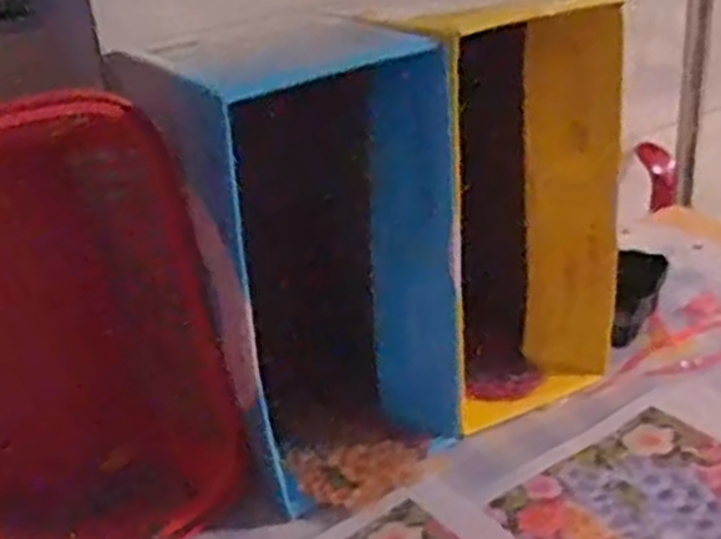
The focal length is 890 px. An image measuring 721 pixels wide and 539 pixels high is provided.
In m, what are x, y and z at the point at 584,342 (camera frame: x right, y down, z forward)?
(0.136, 0.045, 0.549)

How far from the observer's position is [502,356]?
567mm

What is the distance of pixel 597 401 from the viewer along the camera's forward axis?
1.742 feet

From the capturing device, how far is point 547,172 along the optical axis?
1.713 ft

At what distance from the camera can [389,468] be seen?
0.477 metres

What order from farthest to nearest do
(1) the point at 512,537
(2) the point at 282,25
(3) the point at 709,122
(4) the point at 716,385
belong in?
(3) the point at 709,122, (4) the point at 716,385, (2) the point at 282,25, (1) the point at 512,537

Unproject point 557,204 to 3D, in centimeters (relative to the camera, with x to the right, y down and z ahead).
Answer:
(11.4, -3.8, 52.7)

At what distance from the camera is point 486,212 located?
1.794ft

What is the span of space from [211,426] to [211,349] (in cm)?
4.1

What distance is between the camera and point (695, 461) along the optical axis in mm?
471

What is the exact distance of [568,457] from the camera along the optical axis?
47.9cm

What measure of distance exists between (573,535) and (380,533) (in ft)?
0.303

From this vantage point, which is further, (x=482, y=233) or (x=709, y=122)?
(x=709, y=122)

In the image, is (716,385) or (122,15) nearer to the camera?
(122,15)

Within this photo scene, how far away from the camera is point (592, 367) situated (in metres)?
0.552

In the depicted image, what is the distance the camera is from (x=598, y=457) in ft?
1.567

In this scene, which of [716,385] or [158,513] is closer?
[158,513]

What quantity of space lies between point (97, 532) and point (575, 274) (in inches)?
12.09

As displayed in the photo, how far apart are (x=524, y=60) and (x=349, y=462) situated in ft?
0.789

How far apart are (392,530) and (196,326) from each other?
142 millimetres

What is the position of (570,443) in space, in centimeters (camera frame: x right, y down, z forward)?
(11.5, 9.6, 49.2)

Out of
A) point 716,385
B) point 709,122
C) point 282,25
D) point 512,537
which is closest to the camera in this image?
point 512,537

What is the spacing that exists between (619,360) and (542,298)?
0.218 ft
